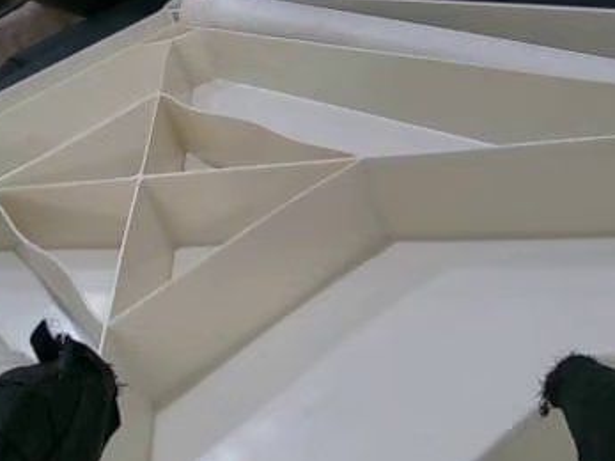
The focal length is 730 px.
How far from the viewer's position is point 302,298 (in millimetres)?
212

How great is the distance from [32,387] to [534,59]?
199 mm

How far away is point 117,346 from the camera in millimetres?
184

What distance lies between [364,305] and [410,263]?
20 millimetres

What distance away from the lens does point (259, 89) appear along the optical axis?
0.372 meters

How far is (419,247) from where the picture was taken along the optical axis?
0.220 metres

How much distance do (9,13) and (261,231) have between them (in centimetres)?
82.5

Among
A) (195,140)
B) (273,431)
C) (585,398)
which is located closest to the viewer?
(585,398)

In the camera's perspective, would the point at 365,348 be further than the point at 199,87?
No

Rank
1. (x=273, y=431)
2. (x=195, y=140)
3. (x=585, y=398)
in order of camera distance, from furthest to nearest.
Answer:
(x=195, y=140) → (x=273, y=431) → (x=585, y=398)

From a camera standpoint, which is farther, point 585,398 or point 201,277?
point 201,277

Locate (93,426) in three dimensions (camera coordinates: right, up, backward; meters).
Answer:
(-0.028, -0.025, -0.092)

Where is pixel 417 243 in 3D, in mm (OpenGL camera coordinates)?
(33, -5, -222)

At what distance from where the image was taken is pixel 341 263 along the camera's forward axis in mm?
217

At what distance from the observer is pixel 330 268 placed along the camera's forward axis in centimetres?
21.5

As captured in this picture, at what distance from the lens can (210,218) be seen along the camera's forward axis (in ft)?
0.834

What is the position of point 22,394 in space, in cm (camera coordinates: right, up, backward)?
(-3.1, -1.8, -7.8)

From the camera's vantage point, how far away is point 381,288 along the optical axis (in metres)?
0.210

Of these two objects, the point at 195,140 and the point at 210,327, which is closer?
the point at 210,327

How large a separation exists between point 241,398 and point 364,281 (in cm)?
5.1

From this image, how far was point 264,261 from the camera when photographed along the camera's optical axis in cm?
20.0

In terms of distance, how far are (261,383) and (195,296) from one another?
0.029 m

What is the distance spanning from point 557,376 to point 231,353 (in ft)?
0.392
